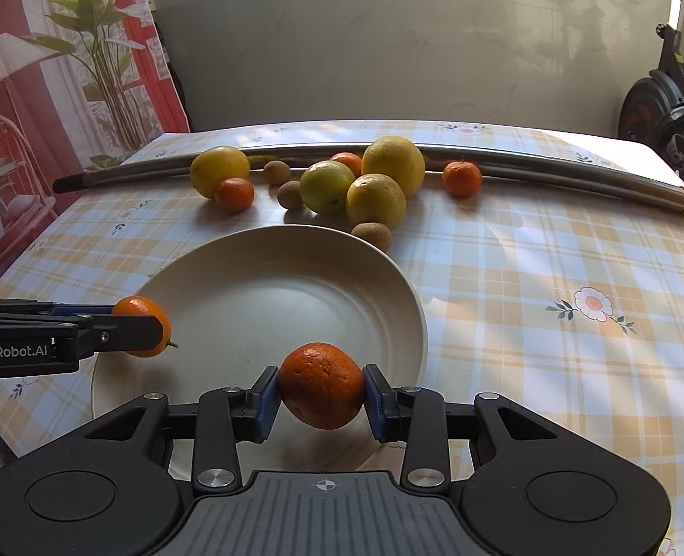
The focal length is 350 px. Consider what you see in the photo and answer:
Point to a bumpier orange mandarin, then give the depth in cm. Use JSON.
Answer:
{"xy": [321, 384], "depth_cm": 12.0}

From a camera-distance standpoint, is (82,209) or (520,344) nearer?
(520,344)

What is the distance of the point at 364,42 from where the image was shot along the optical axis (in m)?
1.190

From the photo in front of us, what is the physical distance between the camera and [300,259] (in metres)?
0.252

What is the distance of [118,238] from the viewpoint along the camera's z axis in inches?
13.54

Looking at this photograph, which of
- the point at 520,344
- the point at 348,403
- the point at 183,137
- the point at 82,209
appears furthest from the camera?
the point at 183,137

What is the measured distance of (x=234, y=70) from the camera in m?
1.394

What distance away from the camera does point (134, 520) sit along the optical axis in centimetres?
3.9

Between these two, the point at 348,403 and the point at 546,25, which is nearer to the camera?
the point at 348,403

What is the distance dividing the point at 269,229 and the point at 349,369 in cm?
15.6

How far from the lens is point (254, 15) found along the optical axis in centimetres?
118.5

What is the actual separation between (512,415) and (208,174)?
33.6 cm

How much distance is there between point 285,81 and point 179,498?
1.633 m

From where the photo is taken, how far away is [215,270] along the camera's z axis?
0.253 m

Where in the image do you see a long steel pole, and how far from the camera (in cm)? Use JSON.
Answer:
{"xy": [528, 168], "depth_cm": 30.0}

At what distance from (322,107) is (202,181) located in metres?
1.283

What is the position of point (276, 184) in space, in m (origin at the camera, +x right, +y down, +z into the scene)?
(-0.068, -0.099, 0.364)

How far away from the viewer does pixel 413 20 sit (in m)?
1.076

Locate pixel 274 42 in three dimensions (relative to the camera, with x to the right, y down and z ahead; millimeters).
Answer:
(-271, -1010, 1266)
